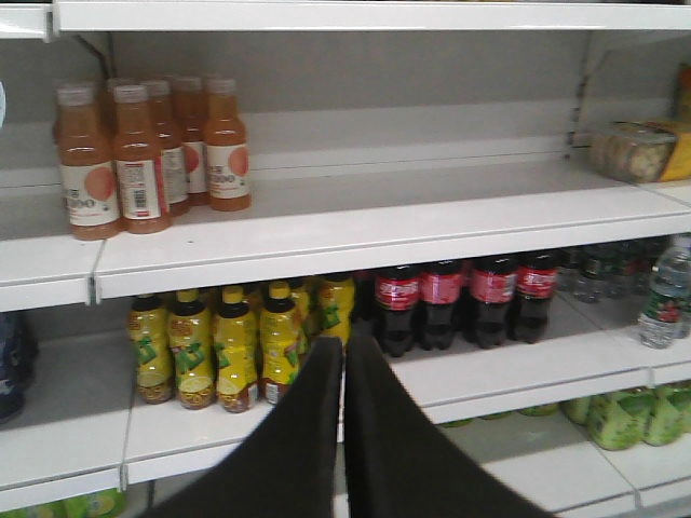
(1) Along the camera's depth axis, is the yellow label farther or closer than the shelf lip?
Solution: farther
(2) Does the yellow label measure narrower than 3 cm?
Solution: no
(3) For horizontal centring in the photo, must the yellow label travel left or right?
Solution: right
